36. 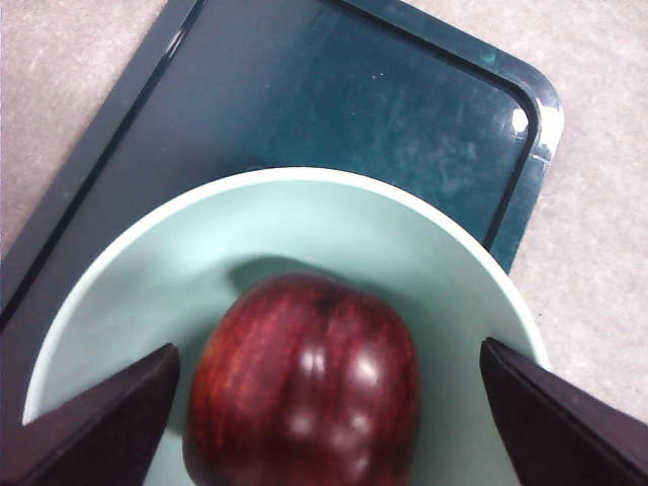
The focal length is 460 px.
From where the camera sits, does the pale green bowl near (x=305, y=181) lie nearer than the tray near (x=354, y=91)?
yes
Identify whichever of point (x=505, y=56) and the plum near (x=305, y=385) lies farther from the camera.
point (x=505, y=56)
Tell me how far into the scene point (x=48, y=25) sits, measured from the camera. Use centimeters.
18.2 cm
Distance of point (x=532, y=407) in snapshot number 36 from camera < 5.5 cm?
no
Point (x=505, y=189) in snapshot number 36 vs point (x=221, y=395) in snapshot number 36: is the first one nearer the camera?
no
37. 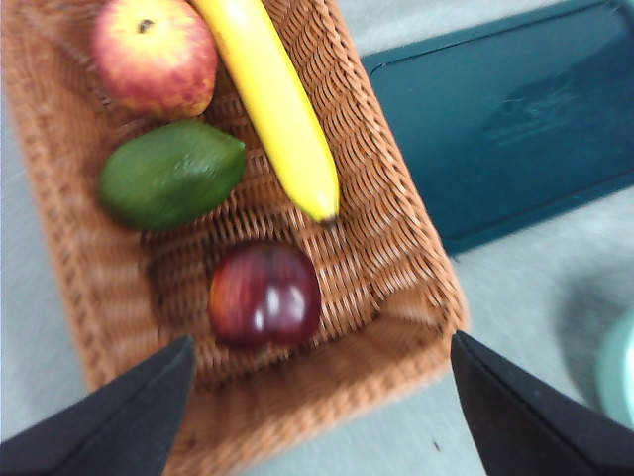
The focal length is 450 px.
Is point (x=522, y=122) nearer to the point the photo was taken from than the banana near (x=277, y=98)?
no
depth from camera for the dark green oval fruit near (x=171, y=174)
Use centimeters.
24.5 cm
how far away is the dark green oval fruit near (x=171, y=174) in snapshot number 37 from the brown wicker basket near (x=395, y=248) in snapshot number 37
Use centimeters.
13.5 cm
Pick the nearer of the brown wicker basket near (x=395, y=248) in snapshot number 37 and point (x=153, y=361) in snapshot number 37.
point (x=153, y=361) in snapshot number 37
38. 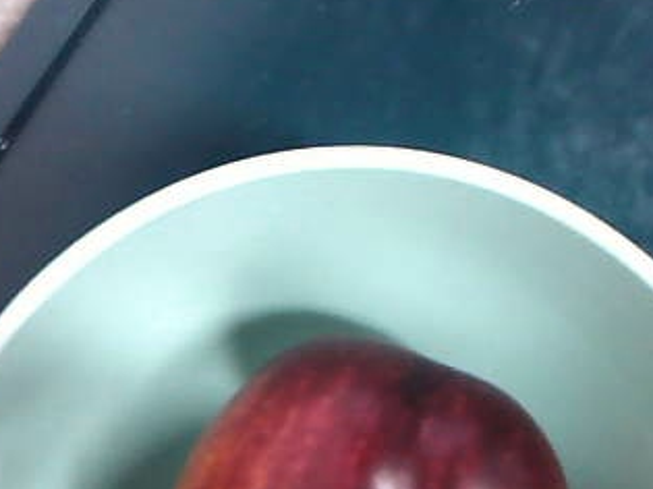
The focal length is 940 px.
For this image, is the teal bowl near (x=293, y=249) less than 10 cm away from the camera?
no
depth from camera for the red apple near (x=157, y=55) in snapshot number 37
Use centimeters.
24.4 cm
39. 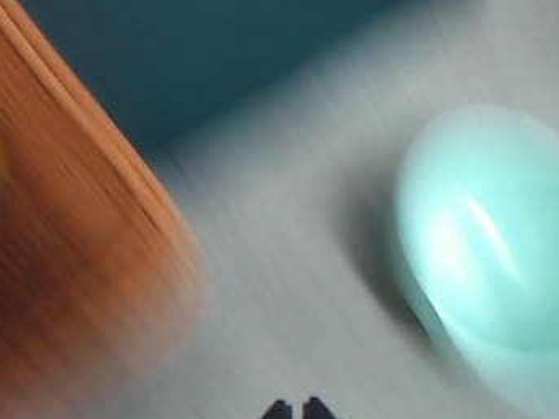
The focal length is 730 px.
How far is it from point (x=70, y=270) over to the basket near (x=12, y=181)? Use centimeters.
5.1 cm
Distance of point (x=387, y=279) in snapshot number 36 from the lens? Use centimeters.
14.7 cm
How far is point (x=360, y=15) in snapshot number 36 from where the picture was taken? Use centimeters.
19.4 cm
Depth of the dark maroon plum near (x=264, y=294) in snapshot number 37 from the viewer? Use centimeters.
23.7 cm
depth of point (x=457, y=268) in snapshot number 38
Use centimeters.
16.4 cm
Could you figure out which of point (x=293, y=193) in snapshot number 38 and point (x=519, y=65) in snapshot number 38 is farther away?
point (x=519, y=65) in snapshot number 38
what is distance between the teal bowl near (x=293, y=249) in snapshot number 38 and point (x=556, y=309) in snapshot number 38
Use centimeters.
4.6 cm
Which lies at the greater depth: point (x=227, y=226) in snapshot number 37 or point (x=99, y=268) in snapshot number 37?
point (x=227, y=226) in snapshot number 37
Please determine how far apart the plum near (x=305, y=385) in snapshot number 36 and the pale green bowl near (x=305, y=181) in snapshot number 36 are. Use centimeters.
5.1 cm
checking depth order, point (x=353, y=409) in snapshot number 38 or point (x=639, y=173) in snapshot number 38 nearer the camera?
point (x=353, y=409) in snapshot number 38
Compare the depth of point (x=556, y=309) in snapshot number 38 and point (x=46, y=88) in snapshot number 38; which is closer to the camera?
point (x=556, y=309) in snapshot number 38
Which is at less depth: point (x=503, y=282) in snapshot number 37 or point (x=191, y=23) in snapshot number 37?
point (x=191, y=23) in snapshot number 37
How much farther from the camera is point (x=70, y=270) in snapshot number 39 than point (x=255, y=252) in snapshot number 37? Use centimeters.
9.8 cm
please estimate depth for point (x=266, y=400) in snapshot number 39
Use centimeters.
34.8 cm
